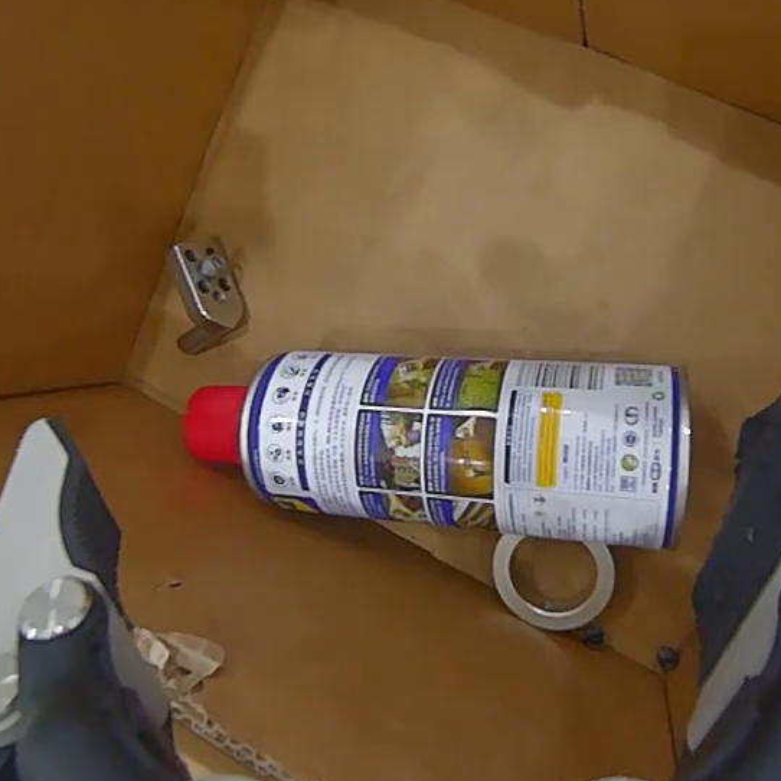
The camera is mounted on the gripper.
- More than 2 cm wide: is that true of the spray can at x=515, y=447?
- yes
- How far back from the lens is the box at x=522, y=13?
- 26.3 cm
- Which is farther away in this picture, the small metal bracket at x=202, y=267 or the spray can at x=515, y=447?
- the small metal bracket
